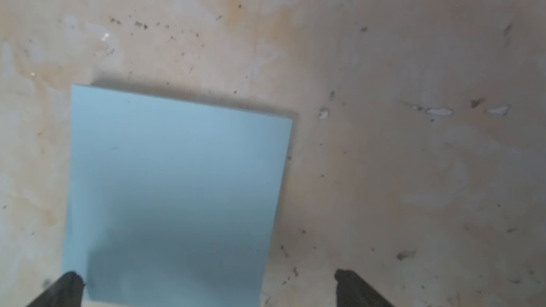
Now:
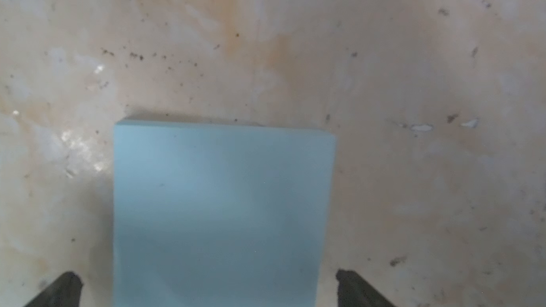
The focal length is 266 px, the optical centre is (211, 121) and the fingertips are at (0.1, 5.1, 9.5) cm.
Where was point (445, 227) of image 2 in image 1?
[464, 223]
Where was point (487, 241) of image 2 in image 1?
[516, 245]
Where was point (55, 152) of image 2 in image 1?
[64, 113]
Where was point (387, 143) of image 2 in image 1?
[398, 125]
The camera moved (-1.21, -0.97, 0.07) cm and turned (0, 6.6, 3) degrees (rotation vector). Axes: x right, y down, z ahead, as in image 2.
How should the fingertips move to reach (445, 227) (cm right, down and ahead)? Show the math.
Match in image 1: (464, 223)
Lens distortion: small
With the camera's turn undone = (464, 223) rotated by (0, -6.6, -3) degrees = (416, 202)
Disparity in x = 416 - 445 = -29 px
Pixels from centre = 416 - 211 = 205 px
Depth = (focal length × move right - pixels from centre × move ahead) / disparity = (266 × (-1.21) - 205 × 0.07) / (-29) = (-321.86 - 14.35) / (-29) = -336.21 / (-29) = 11.6 cm
Right of the camera ≈ 10.3 cm
Down from the camera ≈ 4.3 cm
Offset = (right, down, depth) - fingertips = (10.3, 4.3, 11.6) - (0.1, 5.1, 9.5) = (10.2, -0.8, 2.1) cm
Between the fingers? no
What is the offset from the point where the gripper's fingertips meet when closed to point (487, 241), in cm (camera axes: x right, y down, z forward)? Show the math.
Match in image 1: (516, 245)
Lens distortion: small
With the camera's turn undone = (516, 245) rotated by (0, -6.6, -3) degrees = (458, 217)
Disparity in x = 458 - 487 = -29 px
Pixels from centre = 458 - 211 = 247 px
Depth = (focal length × move right - pixels from centre × move ahead) / disparity = (266 × (-1.21) - 247 × 0.07) / (-29) = (-321.86 - 17.29) / (-29) = -339.15 / (-29) = 11.7 cm
Right of the camera ≈ 12.2 cm
Down from the camera ≈ 4.9 cm
Offset = (right, down, depth) - fingertips = (12.2, 4.9, 11.7) - (0.1, 5.1, 9.5) = (12.1, -0.2, 2.2) cm
Between the fingers? no
